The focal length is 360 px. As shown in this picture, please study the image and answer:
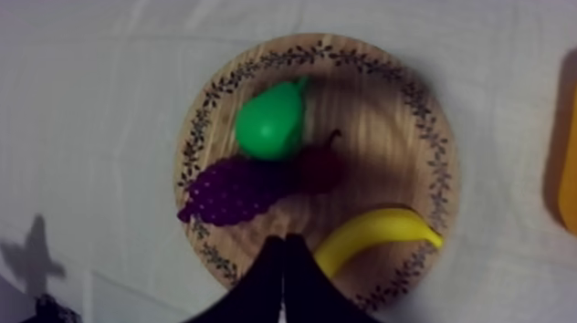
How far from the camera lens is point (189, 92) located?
411 mm

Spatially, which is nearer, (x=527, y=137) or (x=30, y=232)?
(x=527, y=137)

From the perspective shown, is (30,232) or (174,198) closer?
(174,198)

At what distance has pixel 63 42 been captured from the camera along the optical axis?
1.516 feet

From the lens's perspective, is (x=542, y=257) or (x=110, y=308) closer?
(x=542, y=257)

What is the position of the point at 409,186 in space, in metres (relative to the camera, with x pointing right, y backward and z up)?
(0.123, -0.347, -0.025)

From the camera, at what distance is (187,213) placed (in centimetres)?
36.1

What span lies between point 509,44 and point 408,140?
17.0cm

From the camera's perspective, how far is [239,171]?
0.349 meters

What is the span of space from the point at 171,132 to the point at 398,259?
30.1 cm

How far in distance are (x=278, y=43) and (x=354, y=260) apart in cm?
24.8

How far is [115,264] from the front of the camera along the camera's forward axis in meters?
0.443

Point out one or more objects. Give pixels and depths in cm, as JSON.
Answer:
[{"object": "grapes", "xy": [235, 190], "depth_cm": 34.3}, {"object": "wooden board", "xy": [382, 112], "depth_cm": 35.3}]

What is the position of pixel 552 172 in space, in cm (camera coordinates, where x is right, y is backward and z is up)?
(29.6, -31.7, -1.2)

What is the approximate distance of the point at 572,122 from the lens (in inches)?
11.97

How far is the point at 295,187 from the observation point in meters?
0.359

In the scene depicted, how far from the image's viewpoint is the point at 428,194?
338 mm

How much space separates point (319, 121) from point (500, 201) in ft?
0.710
